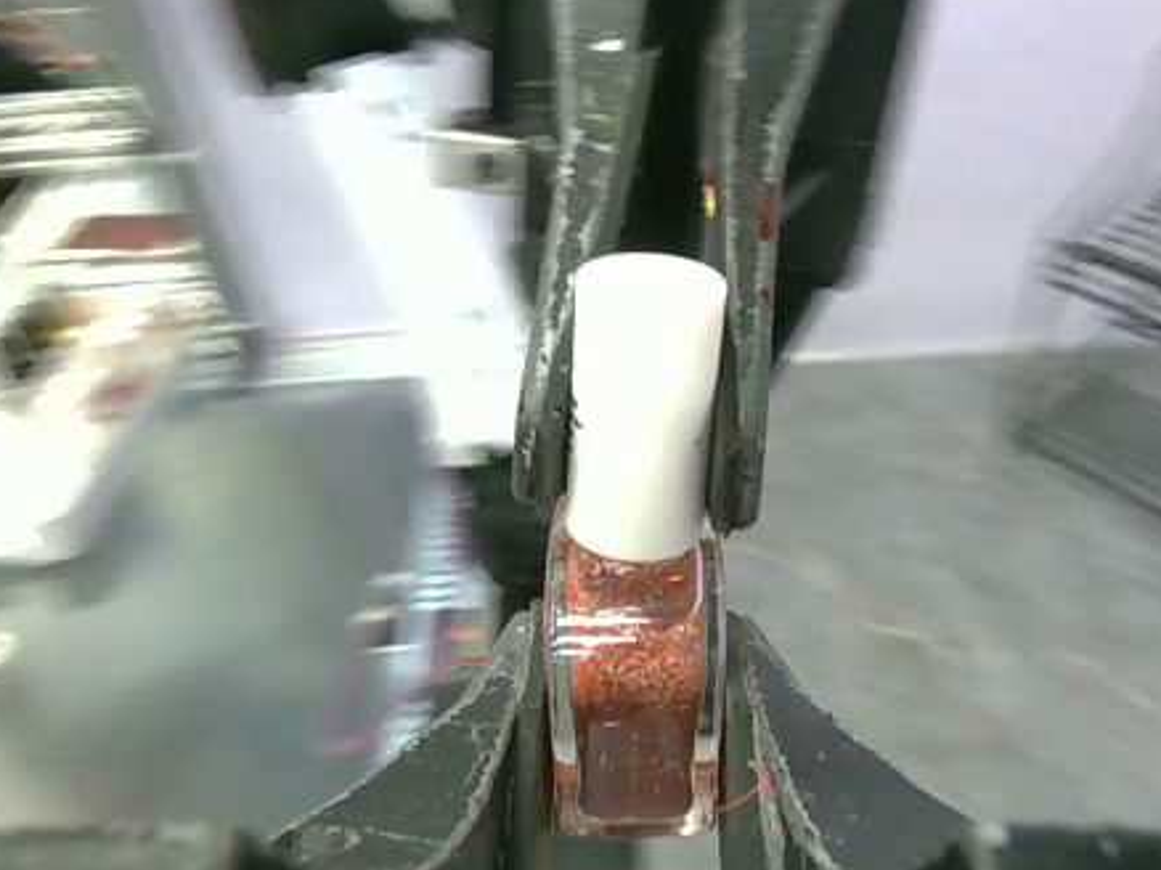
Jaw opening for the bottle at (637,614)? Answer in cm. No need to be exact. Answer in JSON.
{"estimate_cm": 2}
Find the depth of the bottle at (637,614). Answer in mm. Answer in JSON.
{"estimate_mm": 113}
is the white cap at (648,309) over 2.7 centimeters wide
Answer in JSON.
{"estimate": false}
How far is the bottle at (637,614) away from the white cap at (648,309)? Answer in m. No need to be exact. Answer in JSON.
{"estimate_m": 0.03}
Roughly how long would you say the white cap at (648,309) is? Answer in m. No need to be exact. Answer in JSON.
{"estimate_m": 0.03}
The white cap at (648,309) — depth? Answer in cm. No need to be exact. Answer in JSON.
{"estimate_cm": 10}
